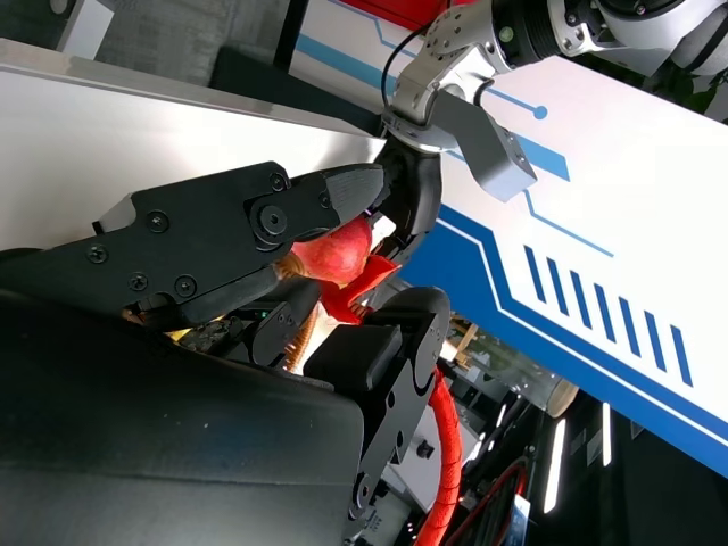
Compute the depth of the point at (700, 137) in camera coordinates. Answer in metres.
0.97 metres
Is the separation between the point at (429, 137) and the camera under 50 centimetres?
yes
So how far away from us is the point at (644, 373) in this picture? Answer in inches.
46 inches
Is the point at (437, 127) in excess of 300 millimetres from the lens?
yes
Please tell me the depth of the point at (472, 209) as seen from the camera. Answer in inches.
49 inches
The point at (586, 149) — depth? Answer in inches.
43 inches
